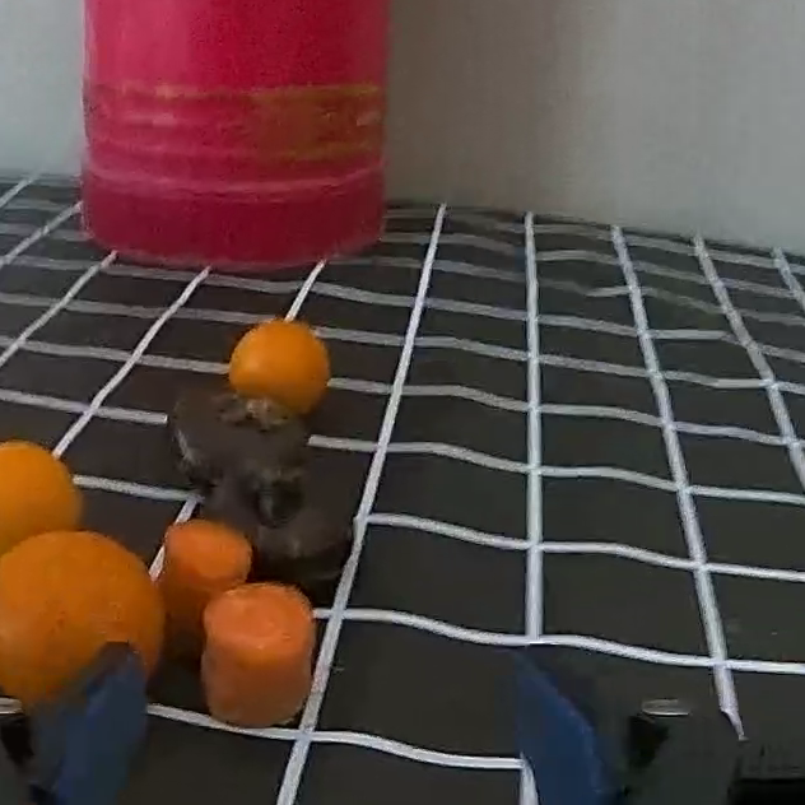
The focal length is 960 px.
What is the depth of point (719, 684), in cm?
20.6
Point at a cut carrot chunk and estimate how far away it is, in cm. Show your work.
Location: (256, 632)
Edge pixels: (254, 726), (262, 583)
Apparent size = sqrt((262 - 254)^2 + (726 - 583)^2) = 143 px
Actual size ≈ 3.0 cm
Depth = focal length * actual size / apparent size = 960 * 3.0 / 143 = 20.1 cm
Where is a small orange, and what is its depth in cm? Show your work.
Location: (278, 362)
Edge pixels: (236, 346), (328, 379)
Apparent size = sqrt((328 - 236)^2 + (379 - 346)^2) = 98 px
Actual size ≈ 3.0 cm
Depth = focal length * actual size / apparent size = 960 * 3.0 / 98 = 29.4 cm
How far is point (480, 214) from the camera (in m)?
0.501
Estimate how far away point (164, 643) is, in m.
0.203
